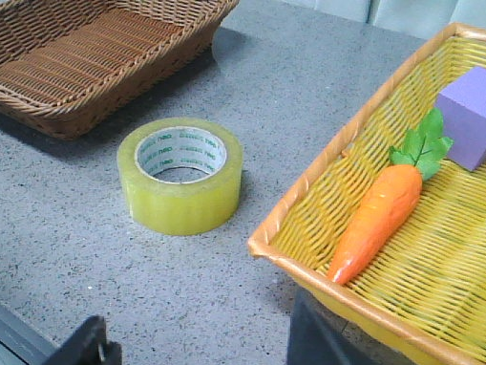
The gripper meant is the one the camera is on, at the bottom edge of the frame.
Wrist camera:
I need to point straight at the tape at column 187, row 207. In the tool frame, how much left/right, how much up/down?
The sideways and vertical offset from the gripper's axis to the tape at column 187, row 207 is 0.9 centimetres left and 5.7 centimetres down.

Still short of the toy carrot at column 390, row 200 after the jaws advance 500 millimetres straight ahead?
No.

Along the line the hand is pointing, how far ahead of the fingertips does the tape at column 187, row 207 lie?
Still 26.9 centimetres.

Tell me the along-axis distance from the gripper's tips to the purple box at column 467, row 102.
About 32.8 centimetres, forward only.

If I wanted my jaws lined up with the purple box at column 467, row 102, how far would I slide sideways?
Close to 23.5 centimetres right.

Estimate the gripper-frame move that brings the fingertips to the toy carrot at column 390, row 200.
It's 15.5 centimetres right, 4.8 centimetres down and 26.3 centimetres forward.

